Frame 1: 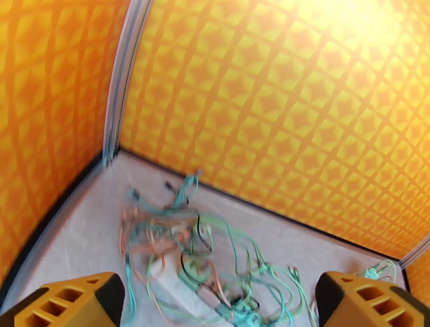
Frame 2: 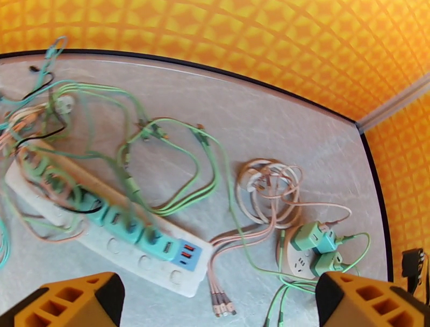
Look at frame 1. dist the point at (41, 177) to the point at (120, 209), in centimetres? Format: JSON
{"answer_cm": 17.9}
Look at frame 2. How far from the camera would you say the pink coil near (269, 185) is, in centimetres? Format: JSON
{"answer_cm": 39.3}
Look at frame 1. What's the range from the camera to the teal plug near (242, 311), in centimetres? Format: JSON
{"answer_cm": 28.0}
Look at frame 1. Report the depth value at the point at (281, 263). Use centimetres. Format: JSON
{"answer_cm": 46.9}
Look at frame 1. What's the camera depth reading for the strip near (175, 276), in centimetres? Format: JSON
{"answer_cm": 33.2}
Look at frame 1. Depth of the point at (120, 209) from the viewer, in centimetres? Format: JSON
{"answer_cm": 42.2}
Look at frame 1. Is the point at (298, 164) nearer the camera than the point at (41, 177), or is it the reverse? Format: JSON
{"answer": "point at (41, 177)"}
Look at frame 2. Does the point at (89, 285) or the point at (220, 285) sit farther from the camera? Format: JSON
{"answer": "point at (220, 285)"}
